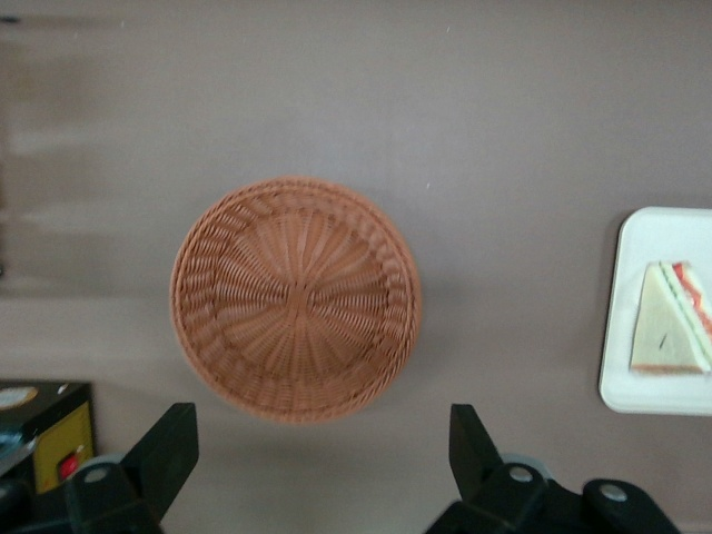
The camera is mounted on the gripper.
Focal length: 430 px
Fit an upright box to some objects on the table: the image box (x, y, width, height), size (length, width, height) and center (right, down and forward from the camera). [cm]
- round wicker basket: [170, 176, 252, 247], [28.2, 28.1, 5.6], [-6.9, 4.1, 52.9] cm

